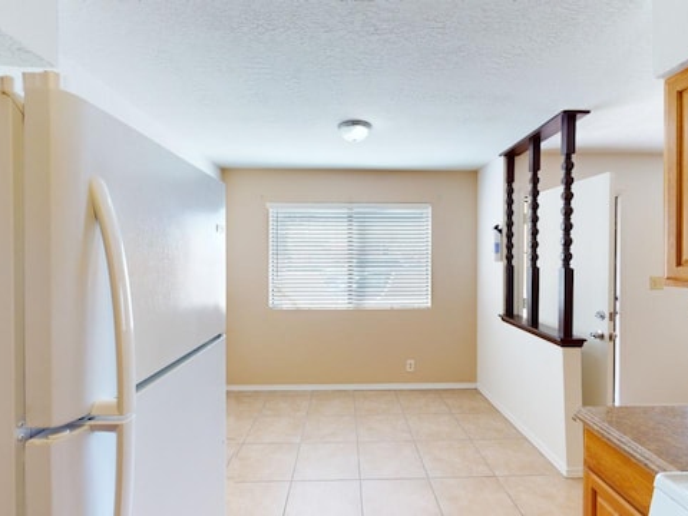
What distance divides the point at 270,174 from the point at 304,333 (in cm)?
171

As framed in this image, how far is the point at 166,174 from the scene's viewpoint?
108 centimetres

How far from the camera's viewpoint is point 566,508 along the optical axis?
2341mm

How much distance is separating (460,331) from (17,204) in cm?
425

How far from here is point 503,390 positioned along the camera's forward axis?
370 cm

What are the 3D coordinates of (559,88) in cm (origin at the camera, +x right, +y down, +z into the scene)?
(118, -93, 228)

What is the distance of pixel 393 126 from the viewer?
2.96 meters

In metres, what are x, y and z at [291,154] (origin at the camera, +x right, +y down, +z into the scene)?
(-0.46, -0.93, 3.78)

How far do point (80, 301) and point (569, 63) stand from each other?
222cm

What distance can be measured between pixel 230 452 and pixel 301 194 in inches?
98.8

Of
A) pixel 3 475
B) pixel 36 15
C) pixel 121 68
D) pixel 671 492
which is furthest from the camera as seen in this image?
pixel 121 68

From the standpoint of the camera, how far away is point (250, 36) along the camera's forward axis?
1780mm

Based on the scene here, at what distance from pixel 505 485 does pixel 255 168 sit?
11.5 feet

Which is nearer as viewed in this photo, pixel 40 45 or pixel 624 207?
pixel 40 45

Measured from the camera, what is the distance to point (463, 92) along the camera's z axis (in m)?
2.35

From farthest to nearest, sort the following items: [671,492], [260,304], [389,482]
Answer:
[260,304]
[389,482]
[671,492]

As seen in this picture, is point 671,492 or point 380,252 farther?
point 380,252

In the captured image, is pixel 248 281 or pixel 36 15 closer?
pixel 36 15

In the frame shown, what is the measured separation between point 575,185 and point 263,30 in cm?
247

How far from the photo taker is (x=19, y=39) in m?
1.36

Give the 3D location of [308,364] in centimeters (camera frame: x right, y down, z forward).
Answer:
(-37, 112, 444)

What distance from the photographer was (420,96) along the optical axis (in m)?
2.41

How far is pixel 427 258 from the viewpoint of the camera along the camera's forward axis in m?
4.48
